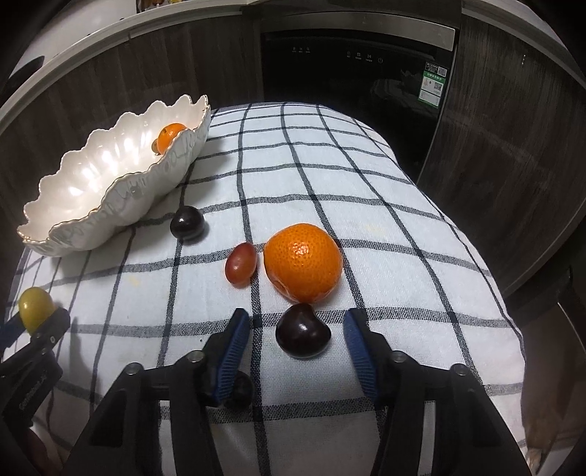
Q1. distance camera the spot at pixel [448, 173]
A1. 13.8 in

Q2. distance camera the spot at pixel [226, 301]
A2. 5.3 in

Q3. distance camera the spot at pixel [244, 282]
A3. 5.6 in

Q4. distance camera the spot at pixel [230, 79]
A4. 22.4 in

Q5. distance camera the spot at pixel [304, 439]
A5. 3.3 in

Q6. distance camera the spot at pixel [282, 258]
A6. 4.4 in

